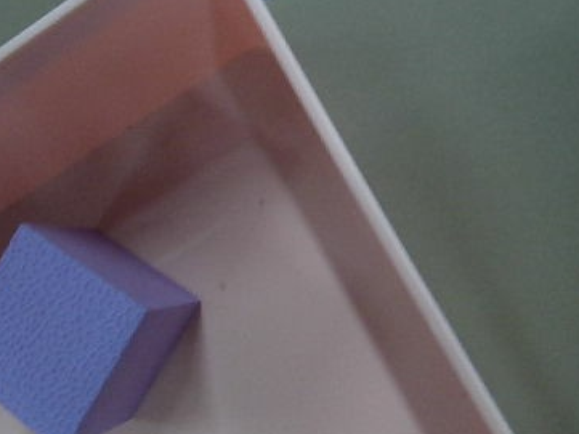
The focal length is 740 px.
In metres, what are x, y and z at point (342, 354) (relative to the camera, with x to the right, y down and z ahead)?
(0.022, 0.057, 0.313)

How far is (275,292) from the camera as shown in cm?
31.9

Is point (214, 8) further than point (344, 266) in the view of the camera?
No

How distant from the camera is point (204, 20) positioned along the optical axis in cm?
27.9

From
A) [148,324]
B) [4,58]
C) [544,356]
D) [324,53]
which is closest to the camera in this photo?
[4,58]

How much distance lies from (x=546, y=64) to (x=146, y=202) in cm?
17.9

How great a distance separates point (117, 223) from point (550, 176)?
186 millimetres

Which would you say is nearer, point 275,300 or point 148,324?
point 148,324

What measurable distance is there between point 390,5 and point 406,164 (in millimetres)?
69

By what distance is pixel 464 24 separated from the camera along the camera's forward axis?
30.9cm

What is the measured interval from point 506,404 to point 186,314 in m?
0.132

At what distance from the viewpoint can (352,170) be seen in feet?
0.690

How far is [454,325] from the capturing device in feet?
1.005

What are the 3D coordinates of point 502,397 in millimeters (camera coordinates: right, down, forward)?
(83, 70, 302)

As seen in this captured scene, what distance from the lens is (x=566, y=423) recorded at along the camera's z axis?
298mm

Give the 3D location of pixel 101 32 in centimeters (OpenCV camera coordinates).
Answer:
(-6.5, -6.4, 25.0)

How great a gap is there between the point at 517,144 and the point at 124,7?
0.165 metres

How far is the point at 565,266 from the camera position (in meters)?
0.299

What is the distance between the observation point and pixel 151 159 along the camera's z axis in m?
0.332

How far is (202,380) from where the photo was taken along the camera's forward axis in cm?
32.4

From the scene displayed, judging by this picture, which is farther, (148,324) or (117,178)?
(117,178)

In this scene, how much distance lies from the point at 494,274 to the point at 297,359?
0.287 ft

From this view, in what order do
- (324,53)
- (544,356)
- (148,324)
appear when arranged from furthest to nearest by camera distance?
(324,53)
(544,356)
(148,324)
